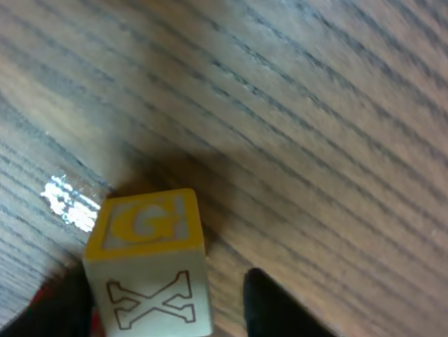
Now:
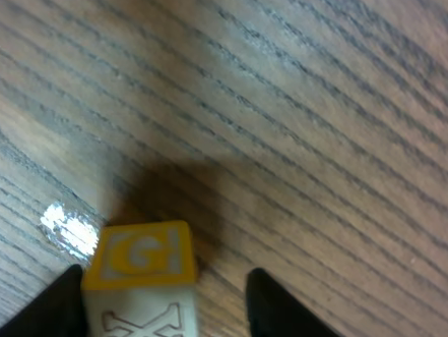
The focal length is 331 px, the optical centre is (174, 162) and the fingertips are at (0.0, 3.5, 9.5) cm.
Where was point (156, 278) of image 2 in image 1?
[163, 245]
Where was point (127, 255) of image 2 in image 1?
[131, 223]
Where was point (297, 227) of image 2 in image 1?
[314, 198]
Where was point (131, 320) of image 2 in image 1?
[138, 290]
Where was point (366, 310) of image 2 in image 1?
[382, 283]
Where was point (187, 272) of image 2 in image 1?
[195, 239]
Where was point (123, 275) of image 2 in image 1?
[127, 243]
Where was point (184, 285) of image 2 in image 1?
[193, 252]
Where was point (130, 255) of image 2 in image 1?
[134, 223]
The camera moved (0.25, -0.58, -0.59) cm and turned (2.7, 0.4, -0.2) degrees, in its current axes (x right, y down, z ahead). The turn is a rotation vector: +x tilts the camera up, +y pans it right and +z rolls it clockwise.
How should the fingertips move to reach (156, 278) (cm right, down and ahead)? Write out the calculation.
Match in image 1: (163, 245)
Lens distortion: small
Corrected for the turn = (163, 245) rotated by (-2.7, -0.4, 0.2) degrees = (160, 262)
Disparity in y = 262 - 278 = -16 px
Pixels from centre = 262 - 162 = 100 px
Depth = (focal length * move down - pixels from centre * move ahead) / disparity = (331 * (-0.58) - 100 * (-0.59)) / (-16) = (-191.98 - (-59)) / (-16) = -132.98 / (-16) = 8.3 cm
Right of the camera = (x - centre x) * depth / focal length = (156 - 174) * 8.3 / 331 = -0.5 cm
Down from the camera = (y - centre y) * depth / focal length = (278 - 162) * 8.3 / 331 = 2.9 cm
Offset = (right, down, depth) - fingertips = (-0.5, 2.9, 8.3) - (0.0, 3.5, 9.5) = (-0.5, -0.6, -1.2) cm
Would closing now pinch that exact spot? yes
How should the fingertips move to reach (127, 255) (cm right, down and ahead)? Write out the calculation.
Match in image 1: (131, 223)
Lens distortion: small
Corrected for the turn = (131, 223) rotated by (-2.7, -0.4, 0.2) degrees = (128, 239)
Disparity in y = 239 - 255 = -16 px
Pixels from centre = 239 - 162 = 77 px
Depth = (focal length * move down - pixels from centre * move ahead) / disparity = (331 * (-0.58) - 77 * (-0.59)) / (-16) = (-191.98 - (-45.43)) / (-16) = -146.55 / (-16) = 9.2 cm
Right of the camera = (x - centre x) * depth / focal length = (127 - 174) * 9.2 / 331 = -1.3 cm
Down from the camera = (y - centre y) * depth / focal length = (255 - 162) * 9.2 / 331 = 2.6 cm
Offset = (right, down, depth) - fingertips = (-1.3, 2.6, 9.2) - (0.0, 3.5, 9.5) = (-1.3, -0.9, -0.3) cm
Would closing now pinch that exact spot? yes
